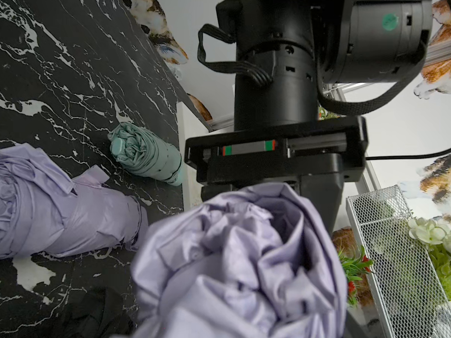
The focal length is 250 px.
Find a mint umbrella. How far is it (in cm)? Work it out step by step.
Pixel: (147, 153)
Edge pixels: (135, 174), (158, 137)
Span in pixels = sqrt((158 - 135)^2 + (174 - 137)^2) = 44 px
Actual span ≈ 5.8 cm
Distance from the camera = focal length * actual span / span in pixels = 250 * 5.8 / 44 = 33.0 cm
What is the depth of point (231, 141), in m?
0.14
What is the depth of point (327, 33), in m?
0.16
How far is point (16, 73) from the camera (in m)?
0.24
